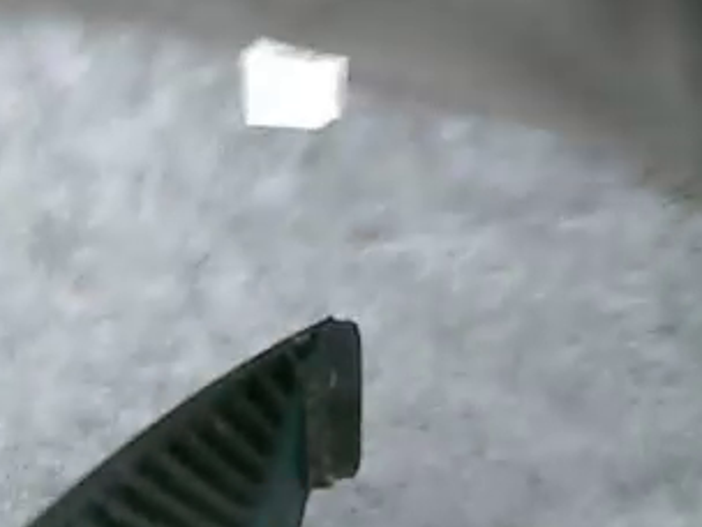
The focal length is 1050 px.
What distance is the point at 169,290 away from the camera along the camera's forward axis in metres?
0.23

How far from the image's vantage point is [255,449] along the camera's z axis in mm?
110

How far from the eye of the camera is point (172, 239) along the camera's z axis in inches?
8.66

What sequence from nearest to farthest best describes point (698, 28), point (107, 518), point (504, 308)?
point (107, 518)
point (698, 28)
point (504, 308)

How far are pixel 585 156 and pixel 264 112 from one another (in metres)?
0.06

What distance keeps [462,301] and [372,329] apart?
0.068ft

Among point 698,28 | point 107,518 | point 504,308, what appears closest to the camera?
point 107,518

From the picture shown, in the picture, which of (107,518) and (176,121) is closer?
(107,518)

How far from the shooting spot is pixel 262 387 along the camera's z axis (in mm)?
118

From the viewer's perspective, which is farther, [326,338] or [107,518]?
[326,338]

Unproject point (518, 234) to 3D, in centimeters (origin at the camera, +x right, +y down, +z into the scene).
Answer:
(3.4, -0.6, 21.0)

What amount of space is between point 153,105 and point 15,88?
0.03 metres

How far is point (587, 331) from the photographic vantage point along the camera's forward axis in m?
0.22

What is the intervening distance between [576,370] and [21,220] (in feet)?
0.40

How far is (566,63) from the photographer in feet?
0.61

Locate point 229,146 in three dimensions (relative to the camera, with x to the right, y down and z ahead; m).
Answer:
(-0.024, -0.023, 0.206)

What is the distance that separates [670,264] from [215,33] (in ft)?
0.33

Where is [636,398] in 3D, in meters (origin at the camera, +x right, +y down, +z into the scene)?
(0.062, 0.030, 0.231)

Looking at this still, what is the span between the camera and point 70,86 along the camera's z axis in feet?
0.66

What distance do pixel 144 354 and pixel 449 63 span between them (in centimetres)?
9.8

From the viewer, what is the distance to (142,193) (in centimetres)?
21.4

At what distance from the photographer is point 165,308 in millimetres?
230

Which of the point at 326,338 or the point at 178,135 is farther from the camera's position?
the point at 178,135
